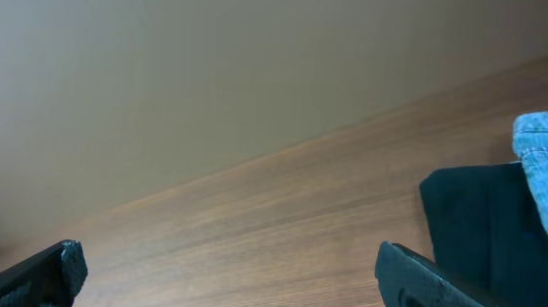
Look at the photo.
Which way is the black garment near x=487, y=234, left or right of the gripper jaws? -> The black garment near x=487, y=234 lies to the gripper's right.
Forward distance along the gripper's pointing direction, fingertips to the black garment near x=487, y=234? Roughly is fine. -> Depth-wise, along the approach, the black garment near x=487, y=234 lies in front of the fingers by 5 in.
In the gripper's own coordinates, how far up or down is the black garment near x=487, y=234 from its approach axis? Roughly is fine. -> The gripper's vertical error to the black garment near x=487, y=234, expressed in its own frame, is 4 in down.
